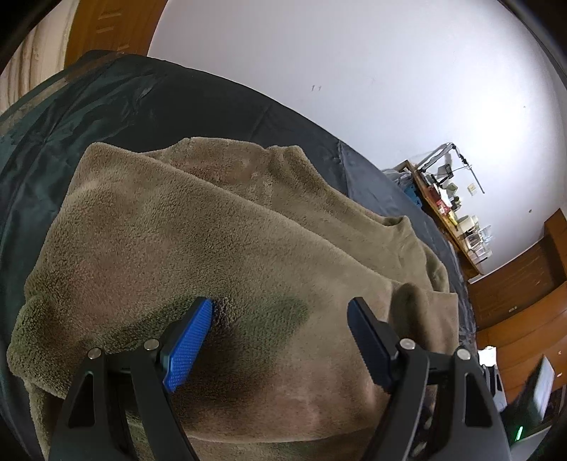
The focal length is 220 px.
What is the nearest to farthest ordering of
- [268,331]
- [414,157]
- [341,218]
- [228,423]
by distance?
[228,423] < [268,331] < [341,218] < [414,157]

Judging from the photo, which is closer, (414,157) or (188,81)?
(188,81)

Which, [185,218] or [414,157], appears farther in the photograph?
[414,157]

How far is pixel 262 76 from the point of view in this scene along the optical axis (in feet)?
3.91

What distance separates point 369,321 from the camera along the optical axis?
8.9 centimetres

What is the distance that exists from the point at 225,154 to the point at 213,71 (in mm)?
1527

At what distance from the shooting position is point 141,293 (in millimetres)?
103

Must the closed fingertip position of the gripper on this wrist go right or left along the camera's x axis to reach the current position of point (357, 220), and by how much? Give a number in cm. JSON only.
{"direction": "right", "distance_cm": 10.4}

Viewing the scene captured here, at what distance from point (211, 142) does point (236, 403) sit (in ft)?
0.76

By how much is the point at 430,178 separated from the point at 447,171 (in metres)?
0.22

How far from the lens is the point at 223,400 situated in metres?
0.09

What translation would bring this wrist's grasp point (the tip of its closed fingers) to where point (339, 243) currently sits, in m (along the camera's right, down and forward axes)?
(0.070, -0.031, 0.118)

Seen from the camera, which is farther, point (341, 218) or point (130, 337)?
point (341, 218)

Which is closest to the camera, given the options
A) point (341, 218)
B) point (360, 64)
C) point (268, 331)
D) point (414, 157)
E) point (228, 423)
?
point (228, 423)

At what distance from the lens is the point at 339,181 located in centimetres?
35.2

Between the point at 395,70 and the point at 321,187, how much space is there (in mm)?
1489

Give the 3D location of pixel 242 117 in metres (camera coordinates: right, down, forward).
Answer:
(-0.060, -0.196, 0.304)

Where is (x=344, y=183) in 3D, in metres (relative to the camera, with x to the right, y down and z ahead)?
(0.114, -0.099, 0.360)

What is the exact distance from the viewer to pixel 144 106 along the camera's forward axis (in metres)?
0.21

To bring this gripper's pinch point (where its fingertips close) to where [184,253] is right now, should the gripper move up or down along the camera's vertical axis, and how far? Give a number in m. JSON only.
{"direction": "up", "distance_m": 0.027}

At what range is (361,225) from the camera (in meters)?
0.28

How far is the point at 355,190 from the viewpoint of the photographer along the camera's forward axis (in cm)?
36.7

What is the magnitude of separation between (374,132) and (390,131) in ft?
0.44

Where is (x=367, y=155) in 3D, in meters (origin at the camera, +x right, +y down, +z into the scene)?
(0.716, -0.695, 1.585)

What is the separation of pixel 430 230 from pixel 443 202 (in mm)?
1226

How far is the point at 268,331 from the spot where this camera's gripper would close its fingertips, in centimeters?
2.3

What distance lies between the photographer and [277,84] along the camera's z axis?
123.1cm
